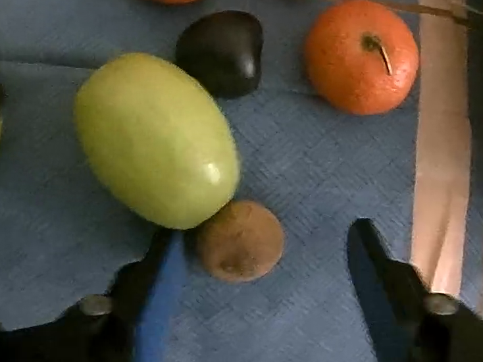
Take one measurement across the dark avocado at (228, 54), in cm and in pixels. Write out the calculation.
Real span ~ 2.7 cm
Opposite edges: (174, 51), (261, 56)
Apparent span = sqrt((261 - 174)**2 + (56 - 51)**2) = 87 px
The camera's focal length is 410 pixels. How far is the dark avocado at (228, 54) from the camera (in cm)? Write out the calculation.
Depth = focal length * real span / apparent span = 410 * 2.7 / 87 = 12.7 cm
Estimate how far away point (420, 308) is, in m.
0.075
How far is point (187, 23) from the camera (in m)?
0.133
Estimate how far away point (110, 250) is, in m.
0.122
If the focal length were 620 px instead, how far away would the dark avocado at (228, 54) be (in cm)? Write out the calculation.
Depth = focal length * real span / apparent span = 620 * 2.7 / 87 = 19.2 cm
